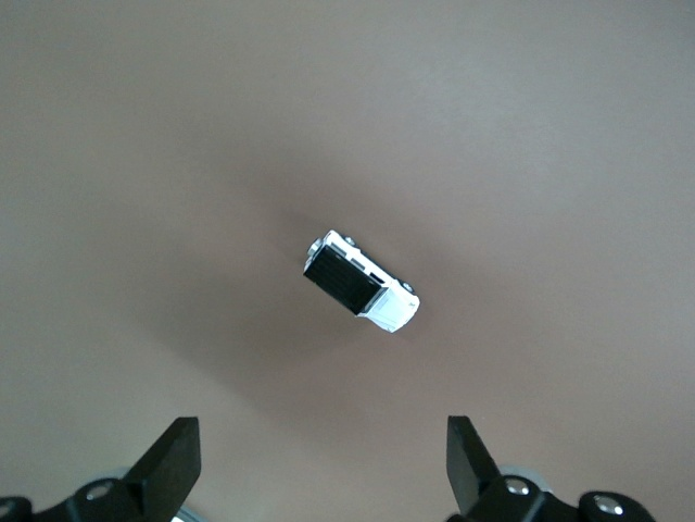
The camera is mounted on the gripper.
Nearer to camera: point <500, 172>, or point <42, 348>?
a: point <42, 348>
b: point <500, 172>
b
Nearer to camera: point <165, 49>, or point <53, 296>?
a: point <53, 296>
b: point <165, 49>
b
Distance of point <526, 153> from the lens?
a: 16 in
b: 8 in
a
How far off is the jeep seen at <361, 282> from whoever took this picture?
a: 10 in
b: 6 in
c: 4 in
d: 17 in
d
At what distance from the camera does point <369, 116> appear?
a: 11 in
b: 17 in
b
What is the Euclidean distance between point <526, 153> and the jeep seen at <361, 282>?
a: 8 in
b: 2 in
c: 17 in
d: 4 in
a
